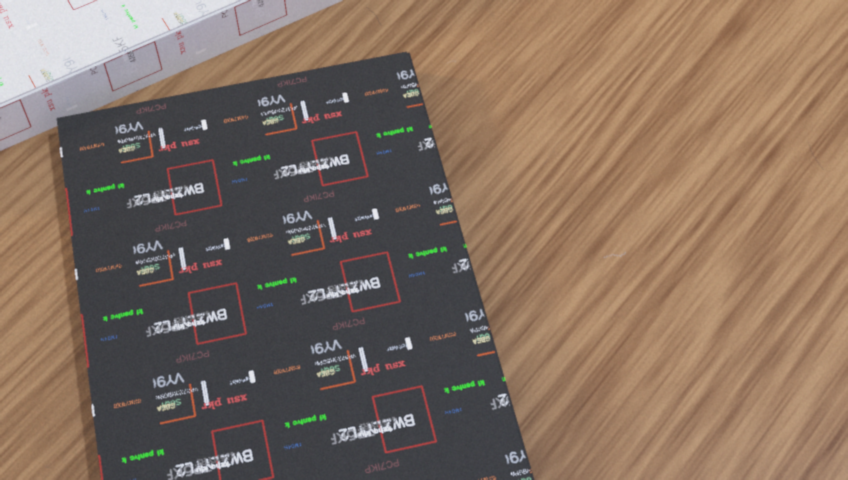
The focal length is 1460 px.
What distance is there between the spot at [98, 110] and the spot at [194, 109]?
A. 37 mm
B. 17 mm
A
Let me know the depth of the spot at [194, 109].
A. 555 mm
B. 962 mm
A
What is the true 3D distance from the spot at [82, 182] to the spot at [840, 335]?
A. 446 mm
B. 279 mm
B
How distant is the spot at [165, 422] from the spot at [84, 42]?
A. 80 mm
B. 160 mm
B
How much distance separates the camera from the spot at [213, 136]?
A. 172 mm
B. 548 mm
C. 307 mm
B
